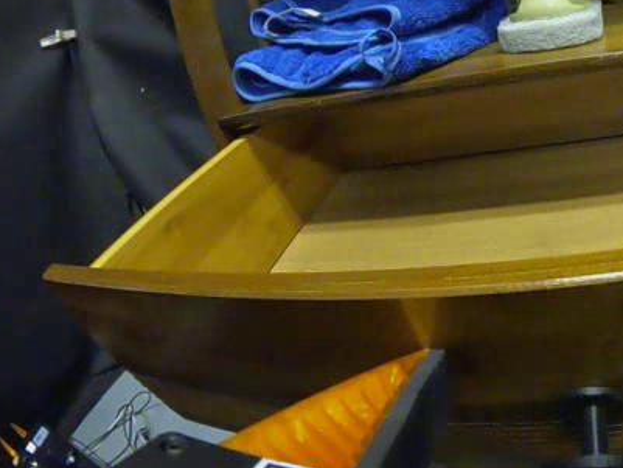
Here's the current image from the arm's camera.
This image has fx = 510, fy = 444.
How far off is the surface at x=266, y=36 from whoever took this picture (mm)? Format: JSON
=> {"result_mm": 392}
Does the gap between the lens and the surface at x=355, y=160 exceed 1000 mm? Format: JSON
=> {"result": false}
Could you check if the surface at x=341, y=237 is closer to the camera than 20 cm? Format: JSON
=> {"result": false}
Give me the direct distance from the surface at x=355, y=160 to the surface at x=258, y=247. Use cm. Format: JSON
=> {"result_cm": 16.0}
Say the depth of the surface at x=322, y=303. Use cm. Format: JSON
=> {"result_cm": 15.0}
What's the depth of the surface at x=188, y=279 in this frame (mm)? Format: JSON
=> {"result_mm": 189}
